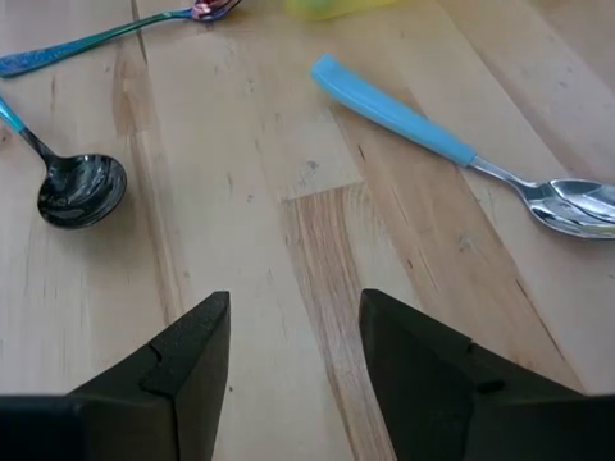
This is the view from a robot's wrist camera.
**Pulling a blind down over this picture from the top, which disappears first: the blue-handled spoon near (82, 190) or the iridescent spoon near (14, 64)? Return JSON.**
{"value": "the iridescent spoon"}

**To slide the light-blue-handled spoon near (586, 209) toward the centre of the photo, which side of it should you push on, right or left? Return JSON.**
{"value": "right"}

**Counting pixel rows from the top of the image, which of the blue handle near (345, 85) or the blue-handled spoon near (82, 190) has the higher row index? Return JSON.**
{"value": "the blue-handled spoon"}

**If I draw an arrow from the gripper to the blue-handled spoon near (82, 190), does it point right or left? Return JSON.**
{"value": "left"}

**To close the gap between the light-blue-handled spoon near (586, 209) and the blue-handled spoon near (82, 190) by moving only the blue-handled spoon near (82, 190), which way should the arm slide it in the image, right or left? Return JSON.**
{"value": "right"}

